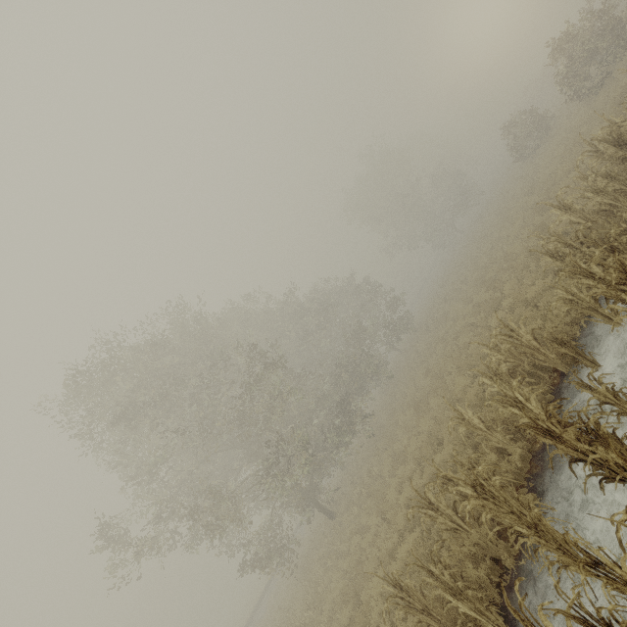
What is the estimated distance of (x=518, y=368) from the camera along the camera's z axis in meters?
7.62

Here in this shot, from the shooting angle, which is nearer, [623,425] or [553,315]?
[623,425]

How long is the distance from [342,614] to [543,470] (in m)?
7.81

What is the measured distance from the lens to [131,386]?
15.6 metres

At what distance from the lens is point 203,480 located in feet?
53.5

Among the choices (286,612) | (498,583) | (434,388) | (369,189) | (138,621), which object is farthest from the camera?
(138,621)

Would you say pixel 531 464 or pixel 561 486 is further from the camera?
pixel 531 464

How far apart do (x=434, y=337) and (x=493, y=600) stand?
1788 cm

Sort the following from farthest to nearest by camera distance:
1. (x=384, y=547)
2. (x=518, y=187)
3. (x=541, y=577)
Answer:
(x=518, y=187) → (x=384, y=547) → (x=541, y=577)

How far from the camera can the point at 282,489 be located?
15.8 meters

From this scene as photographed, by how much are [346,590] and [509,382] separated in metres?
8.61

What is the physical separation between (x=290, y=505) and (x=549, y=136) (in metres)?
31.7

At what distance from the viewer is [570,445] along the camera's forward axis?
451cm

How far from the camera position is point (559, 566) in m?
4.30

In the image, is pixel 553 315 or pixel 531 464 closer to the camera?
pixel 531 464

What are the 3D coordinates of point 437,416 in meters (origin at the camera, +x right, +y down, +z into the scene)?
(4.94, 4.12, 12.50)

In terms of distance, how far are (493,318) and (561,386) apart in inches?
190

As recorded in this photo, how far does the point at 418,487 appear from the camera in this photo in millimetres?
9156

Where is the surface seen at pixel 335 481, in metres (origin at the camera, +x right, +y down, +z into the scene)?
(1.92, 14.64, 27.31)

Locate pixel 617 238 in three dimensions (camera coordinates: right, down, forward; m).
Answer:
(5.91, -1.46, 6.09)

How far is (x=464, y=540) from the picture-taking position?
570 centimetres
